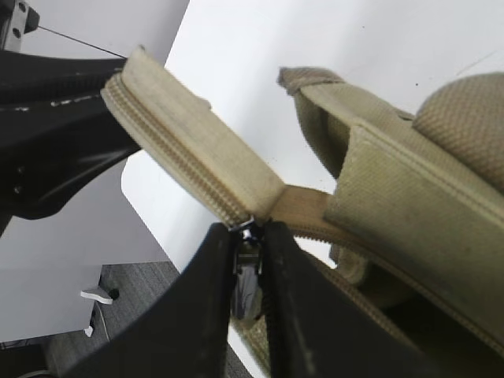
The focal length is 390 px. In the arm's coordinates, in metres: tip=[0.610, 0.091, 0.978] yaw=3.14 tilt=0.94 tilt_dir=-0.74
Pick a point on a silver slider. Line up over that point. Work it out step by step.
Silver slider: pixel (248, 264)
Going straight down, the gripper lands at: (476, 240)
Gap right in the image: about 0.011 m (as if seen from straight overhead; perspective puts the point's pixel left of the landing spot)
Gap up in the image: about -0.001 m
Image right, in the arm's axes = (cos(yaw), sin(yaw)) = (cos(3.14), sin(3.14)) = (-1.000, 0.002)
Image up, in the arm's axes = (-sin(yaw), cos(yaw)) = (-0.002, -1.000)
Move = gap right * image right + gap up * image up = 0.011 * (-1.000, 0.002) + (-0.001) * (-0.002, -1.000) = (-0.011, 0.001) m
New position = tip + move = (0.610, 0.091) + (-0.011, 0.001) = (0.599, 0.092) m
Distance to move = sqrt((-0.011)^2 + 0.001^2) = 0.011 m
Lined up before moving (within 0.02 m)? 0.011 < 0.02, so yes
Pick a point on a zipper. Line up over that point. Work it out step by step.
Zipper: pixel (190, 161)
Going straight down, the gripper lands at: (476, 240)
Gap right in the image: about -0.002 m
Gap up in the image: about 0.028 m
Image right, in the arm's axes = (cos(yaw), sin(yaw)) = (cos(3.14), sin(3.14)) = (-1.000, 0.002)
Image up, in the arm's axes = (-sin(yaw), cos(yaw)) = (-0.002, -1.000)
Move = gap right * image right + gap up * image up = -0.002 * (-1.000, 0.002) + 0.028 * (-0.002, -1.000) = (0.002, -0.028) m
New position = tip + move = (0.610, 0.091) + (0.002, -0.028) = (0.612, 0.063) m
Distance to move = sqrt(0.002^2 + (-0.028)^2) = 0.028 m
Lined up before moving (within 0.02 m)? 0.028 >= 0.02, so no
